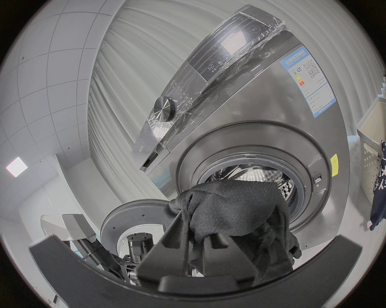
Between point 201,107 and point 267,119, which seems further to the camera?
point 201,107

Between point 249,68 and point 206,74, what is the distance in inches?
3.00

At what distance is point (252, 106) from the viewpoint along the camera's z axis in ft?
0.51

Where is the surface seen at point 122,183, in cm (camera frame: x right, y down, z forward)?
(-162.2, 67.2, 204.1)

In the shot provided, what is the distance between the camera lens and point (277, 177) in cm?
45.1

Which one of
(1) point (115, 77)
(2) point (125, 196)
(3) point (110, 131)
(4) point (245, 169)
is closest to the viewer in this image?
(4) point (245, 169)

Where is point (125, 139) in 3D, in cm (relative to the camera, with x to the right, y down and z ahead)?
(-91.1, -19.0, 123.4)

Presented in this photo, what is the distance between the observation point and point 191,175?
1.007ft

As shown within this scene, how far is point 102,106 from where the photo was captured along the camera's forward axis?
129.2 cm

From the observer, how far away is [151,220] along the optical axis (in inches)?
12.00

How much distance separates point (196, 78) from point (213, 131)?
10.9 centimetres

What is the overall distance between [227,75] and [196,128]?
11.8cm

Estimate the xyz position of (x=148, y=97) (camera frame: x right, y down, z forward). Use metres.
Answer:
(-0.404, -0.519, 0.839)

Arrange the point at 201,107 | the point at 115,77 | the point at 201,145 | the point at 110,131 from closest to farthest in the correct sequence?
the point at 201,107, the point at 201,145, the point at 115,77, the point at 110,131

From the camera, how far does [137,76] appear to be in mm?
800

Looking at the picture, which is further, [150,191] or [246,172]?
[150,191]

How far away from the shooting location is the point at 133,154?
0.39m

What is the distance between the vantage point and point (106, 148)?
177.4 cm

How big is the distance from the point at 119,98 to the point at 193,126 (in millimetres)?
1357

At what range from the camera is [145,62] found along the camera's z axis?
0.72 m

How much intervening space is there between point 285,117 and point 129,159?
1.71m

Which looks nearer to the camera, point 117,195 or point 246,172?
point 246,172

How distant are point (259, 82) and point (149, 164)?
387 millimetres
